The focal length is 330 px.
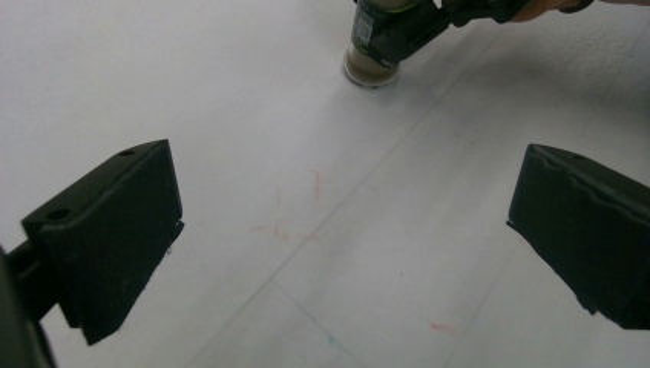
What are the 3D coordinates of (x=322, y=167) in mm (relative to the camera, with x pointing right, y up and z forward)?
(-2, 10, 204)

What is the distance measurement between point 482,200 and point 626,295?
149mm

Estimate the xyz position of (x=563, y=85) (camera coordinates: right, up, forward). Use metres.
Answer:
(0.184, 0.076, 0.254)

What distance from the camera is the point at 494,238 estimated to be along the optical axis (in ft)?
0.632

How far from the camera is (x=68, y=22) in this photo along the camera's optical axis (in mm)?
243

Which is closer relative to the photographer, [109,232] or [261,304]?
[109,232]

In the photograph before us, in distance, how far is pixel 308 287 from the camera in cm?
17.2

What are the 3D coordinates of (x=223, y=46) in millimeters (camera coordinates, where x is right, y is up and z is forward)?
(-75, 101, 244)

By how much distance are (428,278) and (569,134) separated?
0.155 m

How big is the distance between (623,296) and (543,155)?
33mm

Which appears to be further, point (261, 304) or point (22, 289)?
point (261, 304)

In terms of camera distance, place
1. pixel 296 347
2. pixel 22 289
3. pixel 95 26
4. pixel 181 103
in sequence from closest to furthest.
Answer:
pixel 22 289, pixel 296 347, pixel 181 103, pixel 95 26

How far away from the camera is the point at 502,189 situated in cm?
20.8

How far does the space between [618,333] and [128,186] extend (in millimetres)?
235

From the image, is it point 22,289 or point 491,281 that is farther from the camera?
point 491,281

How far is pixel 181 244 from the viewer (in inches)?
6.92

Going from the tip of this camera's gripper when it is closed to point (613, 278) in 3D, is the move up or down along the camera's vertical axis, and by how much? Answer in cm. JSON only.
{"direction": "down", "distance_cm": 2.3}

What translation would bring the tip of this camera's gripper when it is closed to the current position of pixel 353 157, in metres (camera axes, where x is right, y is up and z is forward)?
(0.013, 0.012, 0.102)

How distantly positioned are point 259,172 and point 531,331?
170 mm

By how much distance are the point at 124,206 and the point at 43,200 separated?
162 millimetres

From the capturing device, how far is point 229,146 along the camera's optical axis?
206 mm

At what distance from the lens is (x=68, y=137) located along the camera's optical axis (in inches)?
7.85

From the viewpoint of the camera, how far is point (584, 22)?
0.290 metres

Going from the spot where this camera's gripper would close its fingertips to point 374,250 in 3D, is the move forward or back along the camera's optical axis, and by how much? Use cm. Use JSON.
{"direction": "forward", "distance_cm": 7.6}

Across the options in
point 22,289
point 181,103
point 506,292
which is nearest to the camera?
point 22,289

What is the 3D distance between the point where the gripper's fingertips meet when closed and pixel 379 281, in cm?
9.2

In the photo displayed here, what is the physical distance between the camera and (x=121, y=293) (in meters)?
0.065
